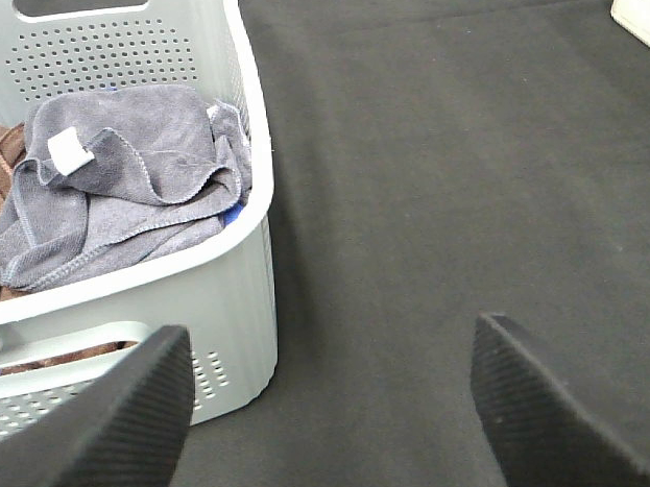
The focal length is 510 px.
[request] Would the surface at (203, 342) be farther from the viewpoint than the surface at (623, 435)? Return a boolean.
[reply] True
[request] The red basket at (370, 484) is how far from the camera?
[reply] I can't answer that: there isn't a red basket in the photo.
[request] Give the depth of the grey basket at (245, 275) relative to the camera.
[reply] Depth: 25.4 cm.
[request] Of the surface at (581, 459) and the surface at (429, 283), which is a longer way from the camera?
[reply] Looks like the surface at (429, 283).
[request] At which pixel can you see the small white tag, and how far away, in centimeters?
[reply] (70, 148), 36.8 cm
